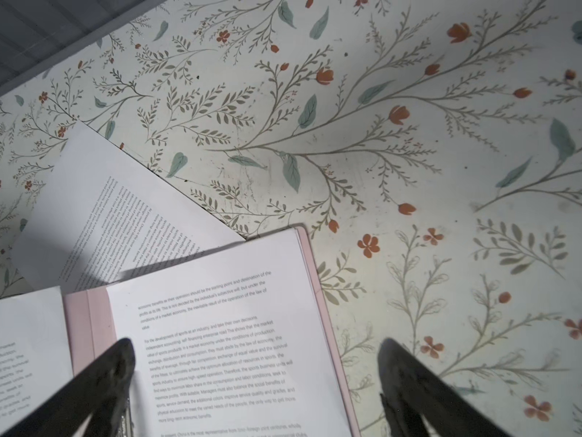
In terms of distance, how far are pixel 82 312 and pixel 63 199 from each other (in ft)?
0.487

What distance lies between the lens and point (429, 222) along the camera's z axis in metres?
0.205

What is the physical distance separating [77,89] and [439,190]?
0.448 m

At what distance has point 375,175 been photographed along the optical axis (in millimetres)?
216

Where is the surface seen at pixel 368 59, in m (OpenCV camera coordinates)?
(0.068, -0.133, 0.227)

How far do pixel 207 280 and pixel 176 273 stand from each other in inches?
1.43

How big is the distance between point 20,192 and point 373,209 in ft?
1.546

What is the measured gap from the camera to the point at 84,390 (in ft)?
0.199

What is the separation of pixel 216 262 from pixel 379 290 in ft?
0.482

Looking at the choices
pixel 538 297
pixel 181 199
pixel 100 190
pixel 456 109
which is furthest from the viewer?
pixel 100 190

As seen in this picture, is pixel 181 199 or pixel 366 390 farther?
pixel 181 199

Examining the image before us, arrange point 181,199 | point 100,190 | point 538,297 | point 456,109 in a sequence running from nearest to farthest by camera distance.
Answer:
point 538,297, point 456,109, point 181,199, point 100,190

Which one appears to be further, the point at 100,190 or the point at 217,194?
the point at 100,190

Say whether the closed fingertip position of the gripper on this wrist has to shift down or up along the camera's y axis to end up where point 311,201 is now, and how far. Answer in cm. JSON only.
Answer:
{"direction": "up", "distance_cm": 6.3}

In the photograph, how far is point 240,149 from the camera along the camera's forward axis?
0.243m

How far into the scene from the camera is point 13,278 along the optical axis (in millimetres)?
292

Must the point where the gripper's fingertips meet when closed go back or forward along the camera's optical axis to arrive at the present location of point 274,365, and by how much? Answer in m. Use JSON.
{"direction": "forward", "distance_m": 0.120}

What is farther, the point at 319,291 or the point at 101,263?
the point at 101,263

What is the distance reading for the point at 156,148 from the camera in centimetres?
26.4

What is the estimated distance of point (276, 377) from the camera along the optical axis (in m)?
0.213

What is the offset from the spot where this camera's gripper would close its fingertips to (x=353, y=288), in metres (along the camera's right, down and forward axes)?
(0.063, 0.005, 0.116)

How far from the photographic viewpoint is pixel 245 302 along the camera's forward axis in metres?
0.225

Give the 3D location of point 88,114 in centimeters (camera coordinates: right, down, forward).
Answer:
(-27.3, -13.2, 29.3)

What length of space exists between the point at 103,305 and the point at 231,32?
317 mm

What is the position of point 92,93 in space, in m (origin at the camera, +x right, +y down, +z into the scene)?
(-0.270, -0.159, 0.296)

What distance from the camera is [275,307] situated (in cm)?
21.9

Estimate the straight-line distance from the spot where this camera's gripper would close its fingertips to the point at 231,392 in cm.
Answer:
16.3
